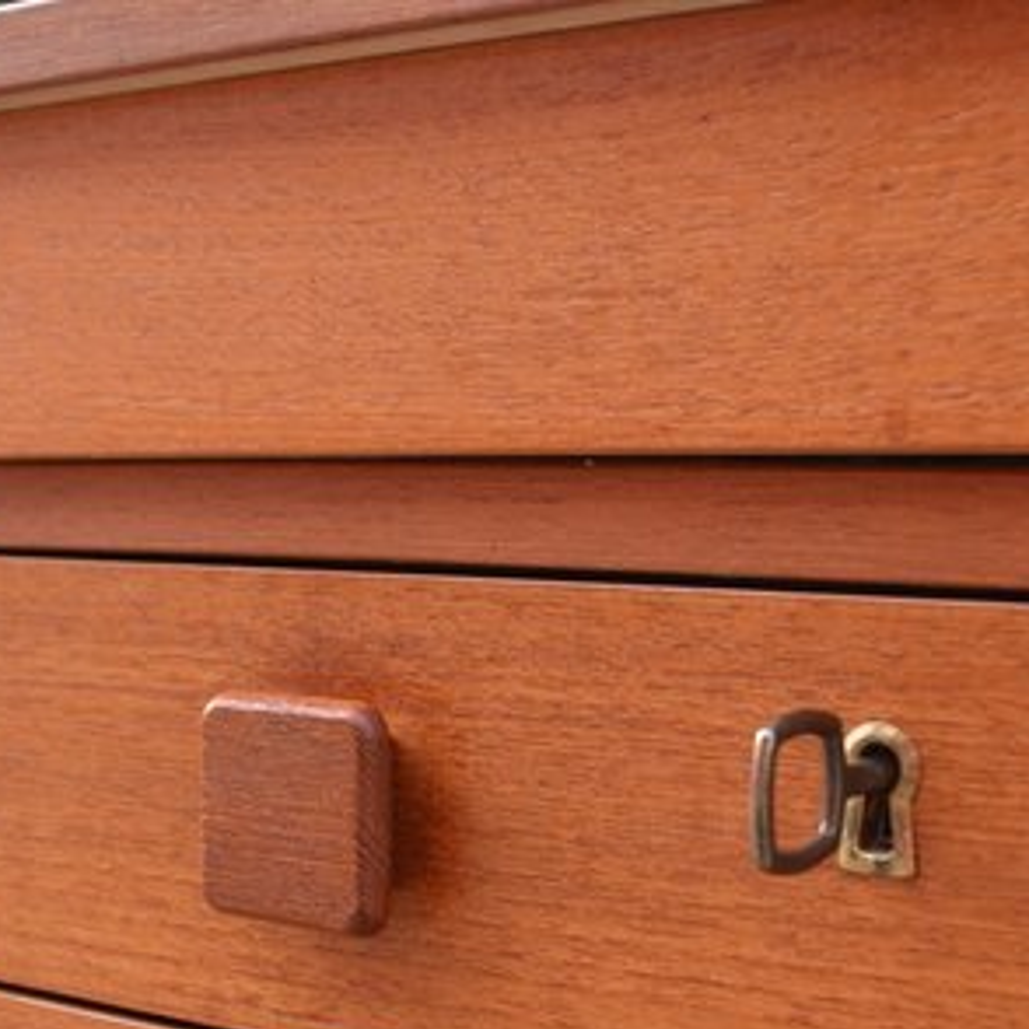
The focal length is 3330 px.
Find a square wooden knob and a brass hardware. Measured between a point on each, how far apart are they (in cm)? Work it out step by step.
Square wooden knob: at (295, 810), depth ≈ 70.3 cm
Brass hardware: at (845, 796), depth ≈ 62.5 cm
Difference across the image ≈ 11.0 cm
Depth difference = 70.3 - 62.5 = 7.8 cm
Total distance = sqrt(difference across the image^2 + depth difference^2) = sqrt(11.0^2 + 7.8^2) = 13.5 cm
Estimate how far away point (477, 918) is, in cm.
69.5
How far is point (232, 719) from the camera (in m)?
0.714
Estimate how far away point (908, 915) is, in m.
0.633
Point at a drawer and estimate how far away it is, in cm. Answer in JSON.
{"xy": [600, 841], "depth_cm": 67.3}
